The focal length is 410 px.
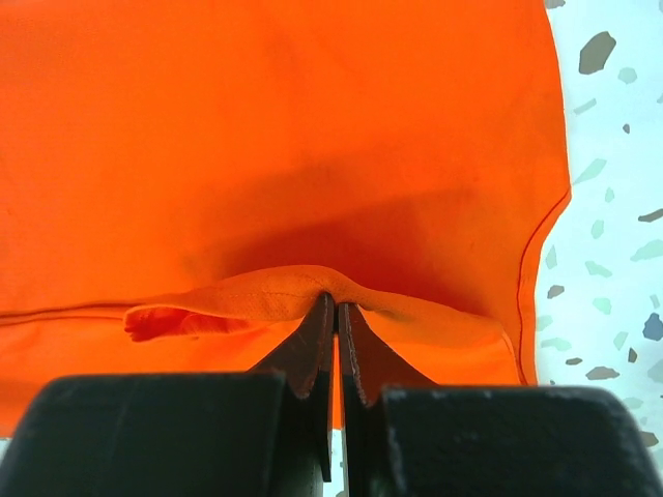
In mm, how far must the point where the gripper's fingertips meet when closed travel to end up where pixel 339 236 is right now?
97

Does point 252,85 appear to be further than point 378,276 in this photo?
No

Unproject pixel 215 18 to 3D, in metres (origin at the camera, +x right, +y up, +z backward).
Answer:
(-0.060, 0.114, -0.195)

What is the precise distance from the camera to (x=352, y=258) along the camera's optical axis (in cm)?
24.6

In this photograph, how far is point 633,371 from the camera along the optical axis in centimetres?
26.8

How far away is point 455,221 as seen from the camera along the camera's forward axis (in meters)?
0.233

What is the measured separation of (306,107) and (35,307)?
0.232m

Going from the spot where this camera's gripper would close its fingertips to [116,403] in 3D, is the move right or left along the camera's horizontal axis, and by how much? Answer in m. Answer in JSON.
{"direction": "left", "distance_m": 0.017}

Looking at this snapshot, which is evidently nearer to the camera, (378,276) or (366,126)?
(366,126)

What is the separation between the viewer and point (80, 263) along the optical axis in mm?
266

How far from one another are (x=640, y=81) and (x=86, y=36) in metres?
0.275

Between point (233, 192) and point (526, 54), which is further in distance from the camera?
point (233, 192)

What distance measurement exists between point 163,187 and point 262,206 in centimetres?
6.0

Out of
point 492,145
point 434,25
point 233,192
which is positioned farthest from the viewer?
point 233,192

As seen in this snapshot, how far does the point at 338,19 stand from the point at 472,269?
153 mm

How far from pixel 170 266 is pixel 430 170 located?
0.568ft

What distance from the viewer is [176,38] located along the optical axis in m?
0.200

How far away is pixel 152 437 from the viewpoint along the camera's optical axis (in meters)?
0.031

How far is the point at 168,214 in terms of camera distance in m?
0.248

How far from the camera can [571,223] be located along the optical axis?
229 millimetres

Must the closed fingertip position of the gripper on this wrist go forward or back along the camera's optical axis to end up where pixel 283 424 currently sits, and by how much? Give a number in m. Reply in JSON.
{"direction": "back", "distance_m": 0.109}

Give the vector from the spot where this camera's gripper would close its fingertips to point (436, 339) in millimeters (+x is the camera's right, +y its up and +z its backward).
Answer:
(55, -28, -75)

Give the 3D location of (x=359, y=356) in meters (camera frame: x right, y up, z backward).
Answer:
(0.004, -0.022, -0.089)

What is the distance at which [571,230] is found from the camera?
0.756 feet

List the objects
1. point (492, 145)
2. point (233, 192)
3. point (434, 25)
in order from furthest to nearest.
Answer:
1. point (233, 192)
2. point (492, 145)
3. point (434, 25)

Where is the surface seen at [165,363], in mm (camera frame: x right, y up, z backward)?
(-124, -77, -287)

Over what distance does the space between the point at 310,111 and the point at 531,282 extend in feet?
0.536
